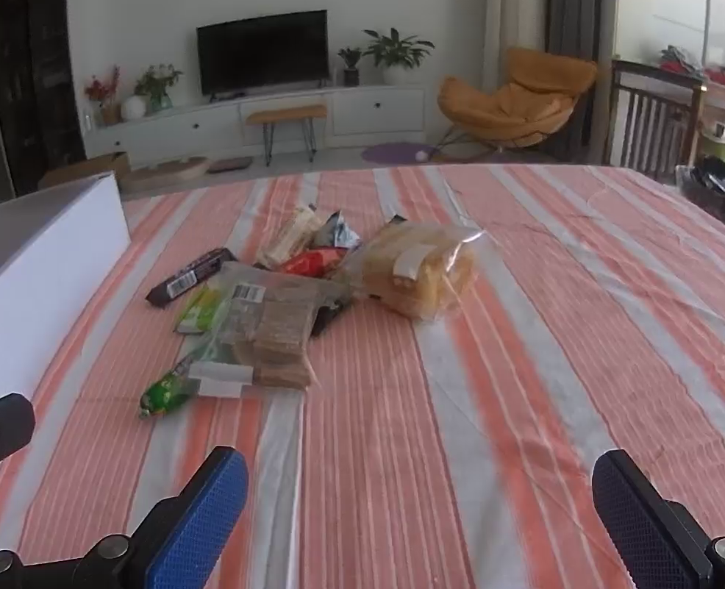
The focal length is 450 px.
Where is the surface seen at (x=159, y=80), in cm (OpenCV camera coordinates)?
(-139.0, -144.1, 259.8)

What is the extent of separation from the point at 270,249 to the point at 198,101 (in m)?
2.848

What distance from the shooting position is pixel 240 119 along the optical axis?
2689mm

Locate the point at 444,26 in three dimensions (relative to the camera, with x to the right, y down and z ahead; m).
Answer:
(0.490, -1.796, 2.606)

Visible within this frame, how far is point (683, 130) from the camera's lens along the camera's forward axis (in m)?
1.571

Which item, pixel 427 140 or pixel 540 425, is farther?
pixel 427 140

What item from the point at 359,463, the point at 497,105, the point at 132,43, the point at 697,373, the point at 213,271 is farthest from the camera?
the point at 132,43

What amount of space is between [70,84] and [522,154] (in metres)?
3.029

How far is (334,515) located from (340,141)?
2827mm

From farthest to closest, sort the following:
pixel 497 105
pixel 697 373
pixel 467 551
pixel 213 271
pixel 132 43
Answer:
pixel 132 43 > pixel 497 105 > pixel 213 271 > pixel 697 373 > pixel 467 551

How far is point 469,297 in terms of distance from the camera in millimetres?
386

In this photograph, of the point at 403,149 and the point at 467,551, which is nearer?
the point at 467,551

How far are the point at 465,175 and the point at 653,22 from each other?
2.311m

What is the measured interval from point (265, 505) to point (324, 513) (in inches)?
1.32

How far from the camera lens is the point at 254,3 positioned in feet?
8.024

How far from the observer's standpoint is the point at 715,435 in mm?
224

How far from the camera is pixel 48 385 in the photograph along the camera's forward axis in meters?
0.316

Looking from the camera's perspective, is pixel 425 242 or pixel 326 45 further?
pixel 326 45

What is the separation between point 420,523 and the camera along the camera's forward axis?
8.20 inches

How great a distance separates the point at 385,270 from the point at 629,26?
2.541m

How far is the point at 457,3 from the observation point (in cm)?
252.7

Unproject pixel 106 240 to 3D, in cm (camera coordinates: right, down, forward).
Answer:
(-30.6, -6.7, 47.8)

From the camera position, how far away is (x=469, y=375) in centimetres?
30.1
